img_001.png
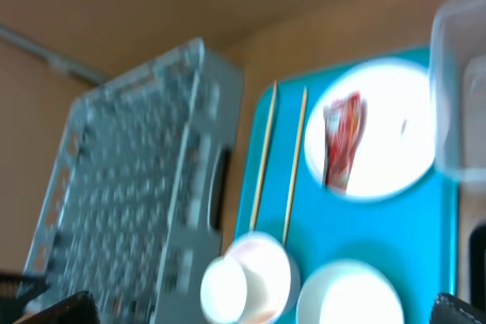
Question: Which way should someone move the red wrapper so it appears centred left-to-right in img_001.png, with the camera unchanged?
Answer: left

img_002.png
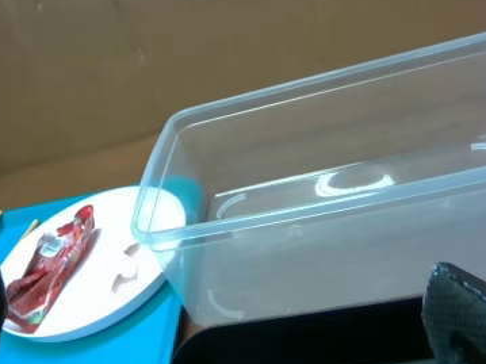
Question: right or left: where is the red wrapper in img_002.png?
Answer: left

